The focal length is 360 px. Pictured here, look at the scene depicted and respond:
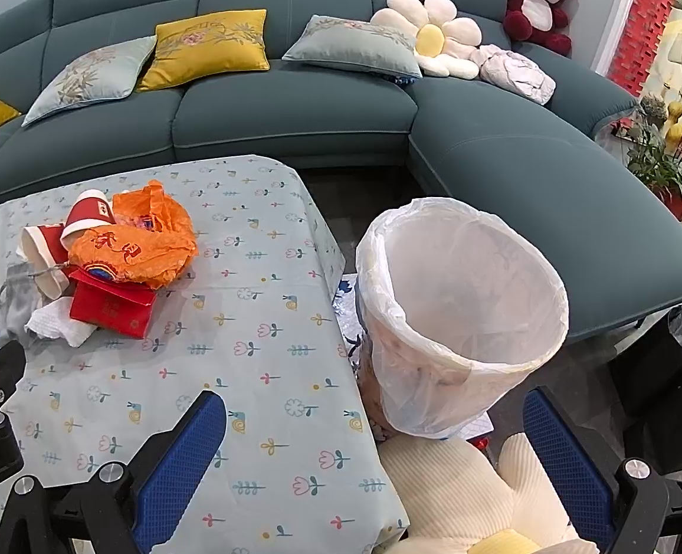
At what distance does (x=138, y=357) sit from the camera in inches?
12.18

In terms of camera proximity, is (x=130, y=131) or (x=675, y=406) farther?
(x=130, y=131)

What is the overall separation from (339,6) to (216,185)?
1216 millimetres

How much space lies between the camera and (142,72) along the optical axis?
0.983m

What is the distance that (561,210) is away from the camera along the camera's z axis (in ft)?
2.111

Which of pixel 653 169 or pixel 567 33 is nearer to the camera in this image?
pixel 653 169

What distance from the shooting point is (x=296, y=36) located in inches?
46.94

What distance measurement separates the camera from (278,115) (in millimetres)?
914

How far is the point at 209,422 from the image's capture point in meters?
0.099

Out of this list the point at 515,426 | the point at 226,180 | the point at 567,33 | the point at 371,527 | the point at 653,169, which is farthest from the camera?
the point at 567,33

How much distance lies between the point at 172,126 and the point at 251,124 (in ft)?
0.725

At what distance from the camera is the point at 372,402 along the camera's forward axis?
15.97 inches

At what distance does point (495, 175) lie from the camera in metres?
0.726

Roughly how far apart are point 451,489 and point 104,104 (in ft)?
4.097

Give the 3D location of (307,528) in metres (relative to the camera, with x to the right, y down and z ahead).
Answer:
(-0.030, 0.184, 0.223)

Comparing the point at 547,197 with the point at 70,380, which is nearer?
the point at 70,380

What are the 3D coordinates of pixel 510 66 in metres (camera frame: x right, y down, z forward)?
(0.692, -0.909, 1.246)

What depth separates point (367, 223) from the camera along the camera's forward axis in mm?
1190

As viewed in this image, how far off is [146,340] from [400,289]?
0.354 m

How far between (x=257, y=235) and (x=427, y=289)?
0.874 ft

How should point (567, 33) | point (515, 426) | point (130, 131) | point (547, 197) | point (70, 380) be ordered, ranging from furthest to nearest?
point (567, 33) > point (130, 131) > point (515, 426) > point (547, 197) > point (70, 380)

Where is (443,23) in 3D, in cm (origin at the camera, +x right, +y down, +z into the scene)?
(40.8, -110.2, 125.9)

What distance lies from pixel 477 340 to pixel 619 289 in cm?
33.2
